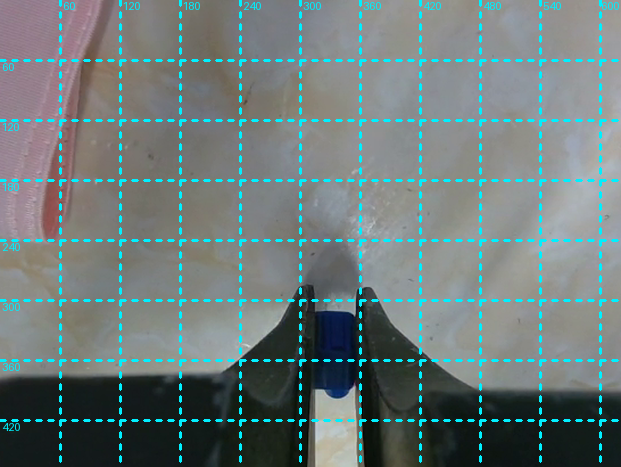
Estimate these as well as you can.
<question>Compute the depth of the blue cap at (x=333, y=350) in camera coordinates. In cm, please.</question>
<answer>About 12.3 cm</answer>
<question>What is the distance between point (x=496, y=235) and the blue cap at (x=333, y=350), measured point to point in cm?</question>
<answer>About 7.6 cm</answer>
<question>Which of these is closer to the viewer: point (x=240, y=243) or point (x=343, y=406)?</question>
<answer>Point (x=240, y=243)</answer>
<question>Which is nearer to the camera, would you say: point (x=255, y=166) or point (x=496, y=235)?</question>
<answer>Point (x=255, y=166)</answer>
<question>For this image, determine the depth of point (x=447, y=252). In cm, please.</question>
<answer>About 15.6 cm</answer>
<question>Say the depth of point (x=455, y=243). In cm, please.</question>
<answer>About 15.5 cm</answer>
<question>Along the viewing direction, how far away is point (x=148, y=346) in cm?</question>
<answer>About 15.2 cm</answer>
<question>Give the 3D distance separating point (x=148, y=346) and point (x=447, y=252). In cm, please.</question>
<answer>About 10.8 cm</answer>
